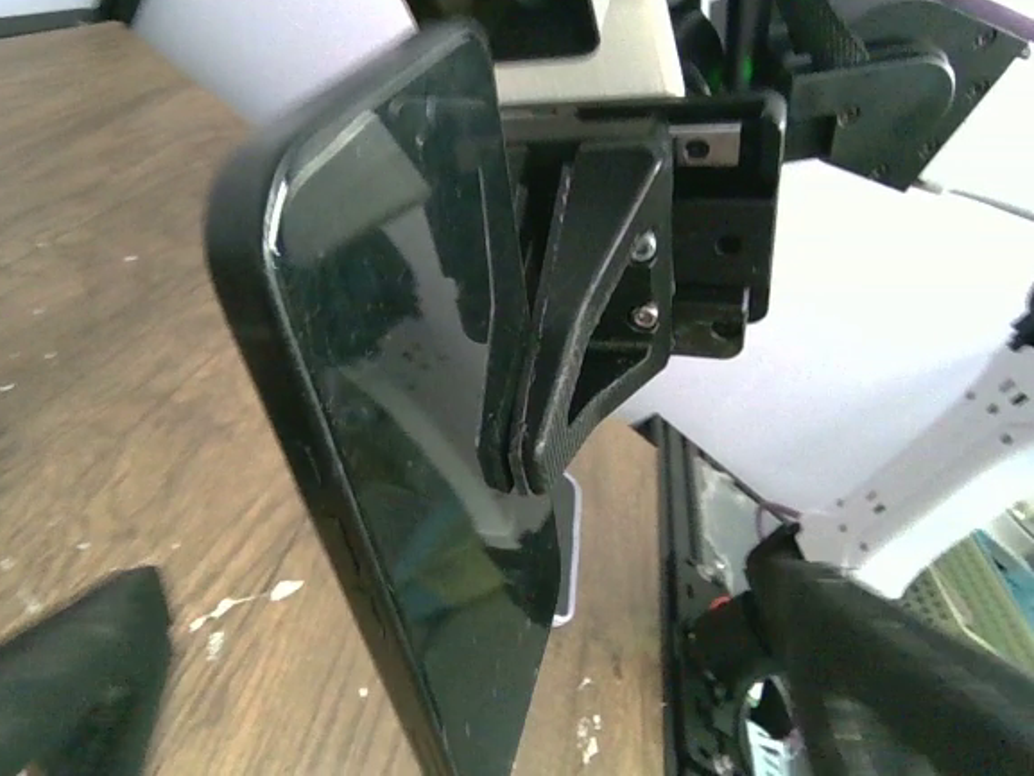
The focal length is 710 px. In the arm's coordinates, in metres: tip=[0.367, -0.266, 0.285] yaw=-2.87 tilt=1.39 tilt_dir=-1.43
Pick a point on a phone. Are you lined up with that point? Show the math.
Phone: at (371, 454)
Where the gripper would land if lowered vertically: (411, 657)
Gap right in the image ≈ -0.022 m
Gap up in the image ≈ 0.009 m
Image right, in the arm's axes = (cos(yaw), sin(yaw)) = (cos(-2.87), sin(-2.87)) = (-0.963, -0.268)
Image up, in the arm's axes = (-sin(yaw), cos(yaw)) = (0.268, -0.963)
Move = gap right × image right + gap up × image up = -0.022 × (-0.963, -0.268) + 0.009 × (0.268, -0.963) = (0.024, -0.003) m
Goal = tip + move = (0.367, -0.266) + (0.024, -0.003) = (0.391, -0.269) m
Distance to move = √(0.024² + (-0.003)²) = 0.024 m
Lined up (within 0.02 m)? 0.024 ≥ 0.02, so no
